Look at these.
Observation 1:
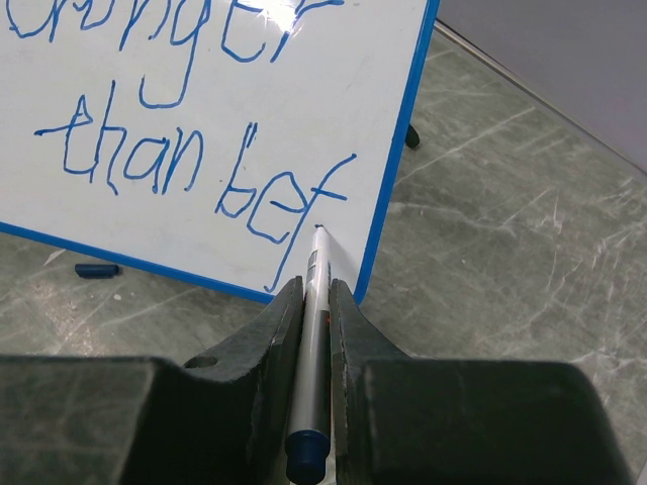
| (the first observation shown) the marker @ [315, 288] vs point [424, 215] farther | point [424, 215] |
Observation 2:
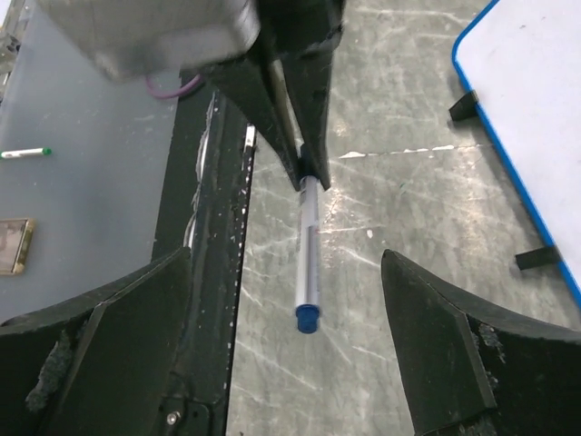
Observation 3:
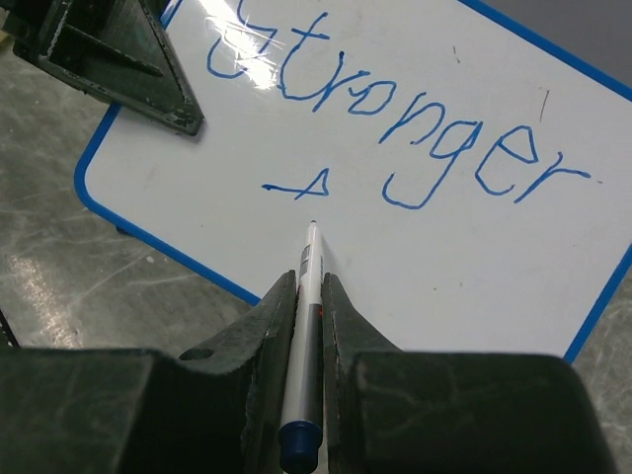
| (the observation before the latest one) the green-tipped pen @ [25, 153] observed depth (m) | 0.543 |
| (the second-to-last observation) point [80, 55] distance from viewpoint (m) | 0.582 |
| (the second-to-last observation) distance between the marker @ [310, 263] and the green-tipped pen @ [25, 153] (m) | 0.586 |
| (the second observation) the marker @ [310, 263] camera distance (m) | 0.154 |
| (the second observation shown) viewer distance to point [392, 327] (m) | 0.109 |
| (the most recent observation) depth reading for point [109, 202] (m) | 0.221 |
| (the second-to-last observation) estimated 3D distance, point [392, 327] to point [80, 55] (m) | 0.680 |
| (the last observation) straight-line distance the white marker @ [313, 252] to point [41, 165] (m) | 0.394 |
